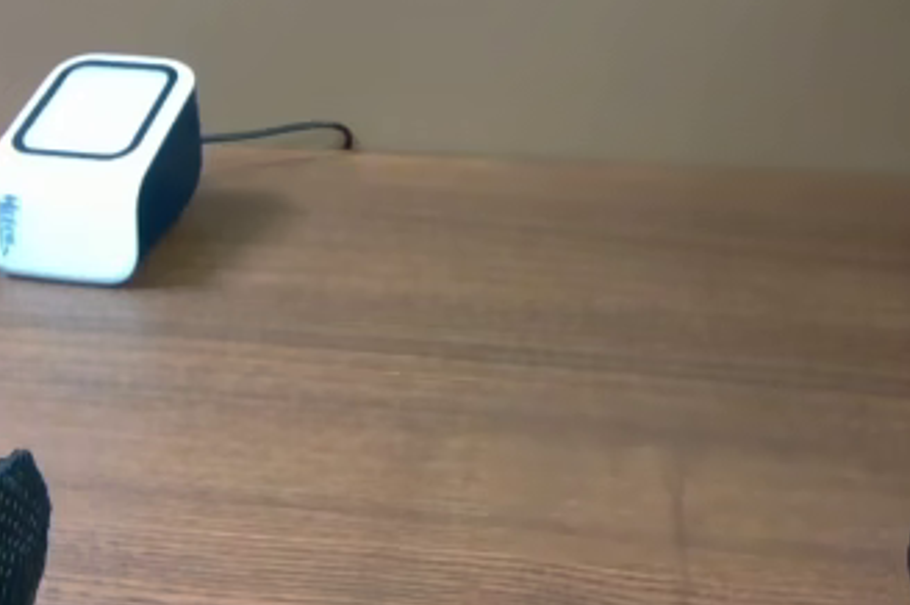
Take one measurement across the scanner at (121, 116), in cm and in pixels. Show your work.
Physical size ≈ 11.0 cm
Opposite edges: (86, 57), (180, 214)
Apparent size = √((180 - 86)² + (214 - 57)²) = 183 px
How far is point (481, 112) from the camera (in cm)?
62.7
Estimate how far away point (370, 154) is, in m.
0.639
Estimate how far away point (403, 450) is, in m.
0.368
